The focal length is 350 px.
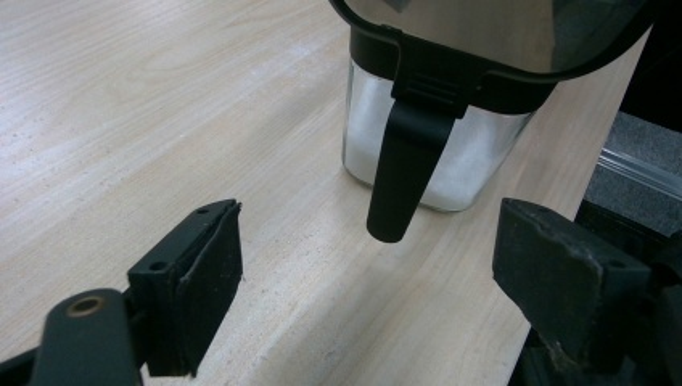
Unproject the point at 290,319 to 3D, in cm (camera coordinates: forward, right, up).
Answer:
(14.1, -2.1, -5.1)

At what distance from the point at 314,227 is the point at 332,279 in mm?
27

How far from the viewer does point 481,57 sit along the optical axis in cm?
8.7

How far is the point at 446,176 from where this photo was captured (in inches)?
6.10

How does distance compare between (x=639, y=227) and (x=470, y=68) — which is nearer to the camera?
(x=470, y=68)

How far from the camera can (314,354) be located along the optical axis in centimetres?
13.4

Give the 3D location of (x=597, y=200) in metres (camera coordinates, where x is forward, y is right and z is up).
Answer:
(0.929, 0.687, -0.019)

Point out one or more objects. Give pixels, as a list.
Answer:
- glass jar (438, 158)

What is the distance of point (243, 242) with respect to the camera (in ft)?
0.52

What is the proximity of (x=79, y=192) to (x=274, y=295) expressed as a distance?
11.0cm

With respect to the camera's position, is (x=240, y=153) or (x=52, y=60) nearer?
(x=240, y=153)

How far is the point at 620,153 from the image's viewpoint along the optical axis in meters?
1.00

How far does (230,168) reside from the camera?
18.2 cm

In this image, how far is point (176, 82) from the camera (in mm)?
218

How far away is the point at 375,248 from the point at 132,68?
194mm

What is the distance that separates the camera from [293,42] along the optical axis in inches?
9.91

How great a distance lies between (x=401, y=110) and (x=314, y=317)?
90 mm

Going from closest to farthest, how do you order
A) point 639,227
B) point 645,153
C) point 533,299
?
point 533,299, point 639,227, point 645,153
